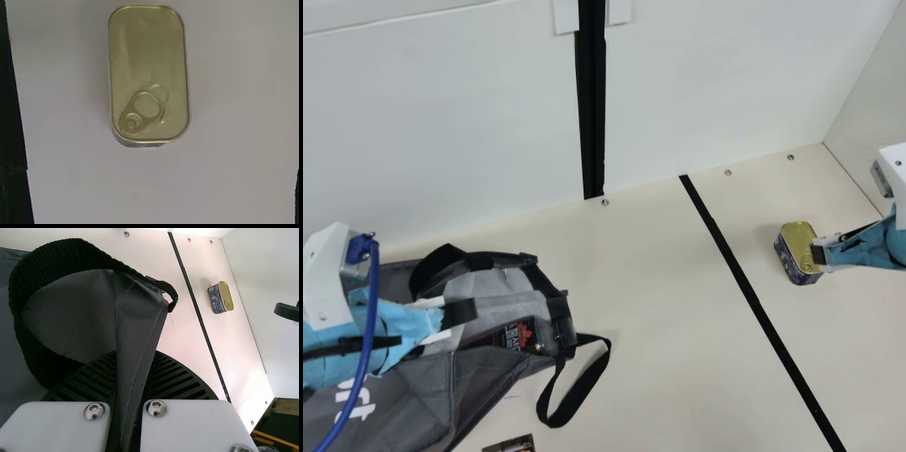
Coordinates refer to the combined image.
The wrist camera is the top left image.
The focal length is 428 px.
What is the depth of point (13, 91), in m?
0.325
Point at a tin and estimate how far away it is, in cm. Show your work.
Pixel: (149, 67)
Endpoints: (145, 5), (151, 147)
Apparent size = √((151 − 145)² + (147 − 5)²) = 142 px
Actual size ≈ 10.2 cm
Distance from the camera = focal length × actual size / apparent size = 428 × 10.2 / 142 = 30.7 cm
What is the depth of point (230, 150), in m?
0.355
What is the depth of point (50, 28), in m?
0.337
